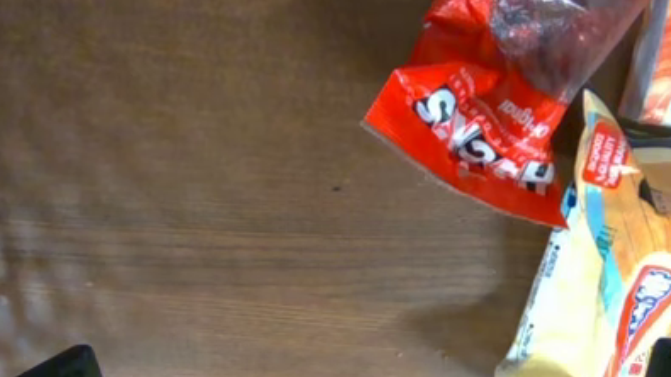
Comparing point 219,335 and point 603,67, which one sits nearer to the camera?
point 603,67

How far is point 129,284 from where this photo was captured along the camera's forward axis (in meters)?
0.314

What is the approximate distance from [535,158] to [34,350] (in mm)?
293

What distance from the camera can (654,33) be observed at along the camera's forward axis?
0.247 m

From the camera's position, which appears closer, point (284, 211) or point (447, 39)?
point (447, 39)

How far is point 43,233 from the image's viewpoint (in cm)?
31.0

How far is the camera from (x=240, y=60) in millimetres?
286

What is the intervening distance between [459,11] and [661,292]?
16.0 cm

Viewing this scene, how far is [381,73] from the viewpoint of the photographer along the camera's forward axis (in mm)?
283

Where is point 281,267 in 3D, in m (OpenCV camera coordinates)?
(-0.029, 0.043, 0.308)

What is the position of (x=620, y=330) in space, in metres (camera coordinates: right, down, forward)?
(0.128, 0.064, 0.238)

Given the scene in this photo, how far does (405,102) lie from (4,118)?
0.211m

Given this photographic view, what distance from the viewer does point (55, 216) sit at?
1.011 feet

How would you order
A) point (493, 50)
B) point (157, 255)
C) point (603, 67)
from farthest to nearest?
point (157, 255), point (603, 67), point (493, 50)

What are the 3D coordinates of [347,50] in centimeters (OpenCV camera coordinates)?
(0.6, -7.1, 28.2)

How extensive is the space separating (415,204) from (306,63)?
9.4cm

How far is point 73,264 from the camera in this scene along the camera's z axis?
31.3cm

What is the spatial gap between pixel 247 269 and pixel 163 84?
0.353 feet

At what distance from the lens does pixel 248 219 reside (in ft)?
0.994

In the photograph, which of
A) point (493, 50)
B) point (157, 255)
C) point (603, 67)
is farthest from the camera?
point (157, 255)

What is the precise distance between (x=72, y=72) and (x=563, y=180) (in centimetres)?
25.6

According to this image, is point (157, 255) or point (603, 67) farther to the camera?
point (157, 255)

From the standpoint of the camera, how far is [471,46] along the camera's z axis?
0.252 metres
